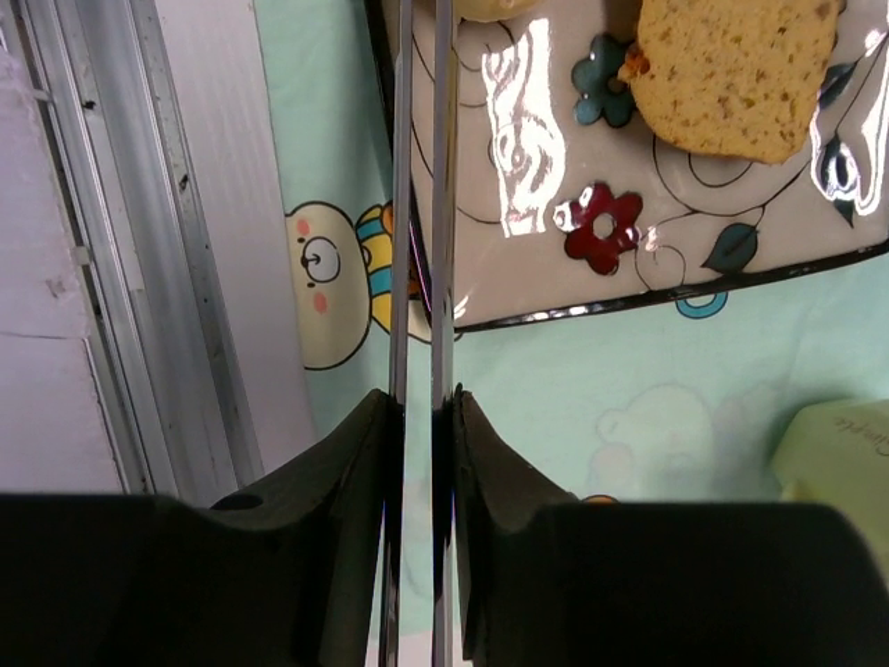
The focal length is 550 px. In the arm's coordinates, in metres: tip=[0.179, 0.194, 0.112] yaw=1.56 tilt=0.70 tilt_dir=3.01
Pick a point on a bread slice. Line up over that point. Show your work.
Bread slice: at (724, 75)
Spot straight below the gripper: (409, 336)
Error right in the image ≈ 0.115 m
Error up in the image ≈ 0.104 m
Image right, in the arm's axes = (cos(yaw), sin(yaw)) = (cos(1.56), sin(1.56)) = (0.011, 1.000)
Image up, in the arm's axes = (-sin(yaw), cos(yaw)) = (-1.000, 0.011)
Move = error right × image right + error up × image up = 0.115 × (0.011, 1.000) + 0.104 × (-1.000, 0.011) = (-0.103, 0.116) m
Target = tip + move = (0.179, 0.194) + (-0.103, 0.116) = (0.076, 0.310) m
Length of the move = √((-0.103)² + 0.116²) = 0.155 m
Lined up before the move (within 0.02 m)? 0.155 ≥ 0.02, so no
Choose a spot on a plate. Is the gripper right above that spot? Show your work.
Plate: at (560, 159)
Spot straight below the gripper: (409, 336)
Error right in the image ≈ 0.062 m
Error up in the image ≈ 0.077 m
Image right, in the arm's axes = (cos(yaw), sin(yaw)) = (cos(1.56), sin(1.56)) = (0.011, 1.000)
Image up, in the arm's axes = (-sin(yaw), cos(yaw)) = (-1.000, 0.011)
Move = error right × image right + error up × image up = 0.062 × (0.011, 1.000) + 0.077 × (-1.000, 0.011) = (-0.076, 0.063) m
Target = tip + move = (0.179, 0.194) + (-0.076, 0.063) = (0.103, 0.257) m
Length of the move = √((-0.076)² + 0.063²) = 0.099 m
Lined up (within 0.02 m)? 0.099 ≥ 0.02, so no
